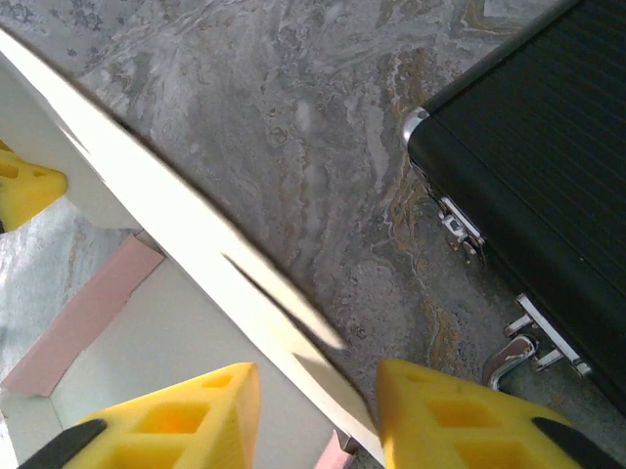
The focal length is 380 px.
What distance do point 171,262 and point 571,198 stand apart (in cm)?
26.4

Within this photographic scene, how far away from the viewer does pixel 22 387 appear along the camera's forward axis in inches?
11.74

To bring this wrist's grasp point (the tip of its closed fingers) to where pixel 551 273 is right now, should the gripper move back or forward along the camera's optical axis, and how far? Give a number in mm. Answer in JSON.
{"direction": "forward", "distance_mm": 28}

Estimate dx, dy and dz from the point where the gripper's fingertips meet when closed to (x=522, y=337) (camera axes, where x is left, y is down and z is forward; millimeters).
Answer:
(-78, 3, 50)

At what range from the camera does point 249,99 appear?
13.33 inches

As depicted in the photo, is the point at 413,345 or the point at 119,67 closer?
the point at 413,345

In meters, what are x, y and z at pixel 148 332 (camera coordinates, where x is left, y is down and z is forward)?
(0.123, 0.072, 0.281)

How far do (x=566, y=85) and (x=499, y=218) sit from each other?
0.184ft

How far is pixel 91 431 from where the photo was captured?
0.202 feet

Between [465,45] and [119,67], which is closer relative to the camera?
[465,45]

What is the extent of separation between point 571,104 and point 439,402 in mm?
122

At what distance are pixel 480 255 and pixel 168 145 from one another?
1.036ft

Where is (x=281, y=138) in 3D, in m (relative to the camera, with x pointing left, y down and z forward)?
(0.026, -0.076, 0.298)

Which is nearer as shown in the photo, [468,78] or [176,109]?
[468,78]

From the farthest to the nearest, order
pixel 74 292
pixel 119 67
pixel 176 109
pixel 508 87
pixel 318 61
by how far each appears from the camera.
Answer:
pixel 119 67 > pixel 176 109 > pixel 74 292 > pixel 318 61 > pixel 508 87

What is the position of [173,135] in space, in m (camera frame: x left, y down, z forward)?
(0.138, -0.098, 0.373)

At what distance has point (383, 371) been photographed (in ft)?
0.27

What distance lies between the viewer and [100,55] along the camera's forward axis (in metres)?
0.56

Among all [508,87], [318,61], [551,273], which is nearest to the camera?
[551,273]

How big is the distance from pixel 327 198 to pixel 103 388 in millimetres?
217

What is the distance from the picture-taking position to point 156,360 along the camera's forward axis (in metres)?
0.27

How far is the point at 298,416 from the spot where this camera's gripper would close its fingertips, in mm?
126

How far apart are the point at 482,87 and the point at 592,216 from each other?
0.223ft

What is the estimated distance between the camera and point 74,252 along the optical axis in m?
0.37

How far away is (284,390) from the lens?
0.21 meters

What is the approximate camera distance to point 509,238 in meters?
0.13

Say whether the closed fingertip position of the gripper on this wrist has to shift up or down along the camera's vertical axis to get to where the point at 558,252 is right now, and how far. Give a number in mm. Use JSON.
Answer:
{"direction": "up", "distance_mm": 30}
